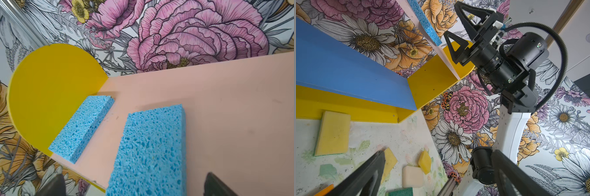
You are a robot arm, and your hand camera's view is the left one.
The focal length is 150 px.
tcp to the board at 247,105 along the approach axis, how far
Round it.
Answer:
7cm
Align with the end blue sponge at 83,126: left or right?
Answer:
Left
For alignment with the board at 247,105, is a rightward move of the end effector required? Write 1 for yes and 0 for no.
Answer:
1
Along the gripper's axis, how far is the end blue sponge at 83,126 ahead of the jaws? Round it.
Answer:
14cm
